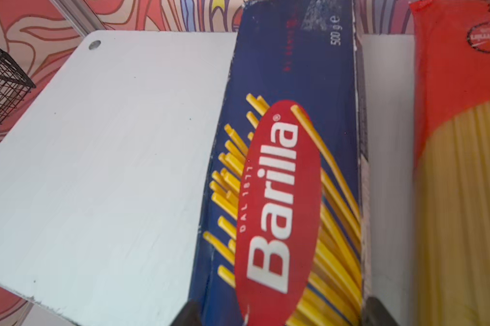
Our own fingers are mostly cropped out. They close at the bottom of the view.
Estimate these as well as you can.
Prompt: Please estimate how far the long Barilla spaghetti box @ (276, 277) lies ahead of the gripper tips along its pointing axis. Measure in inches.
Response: Approximately 0.5 in.

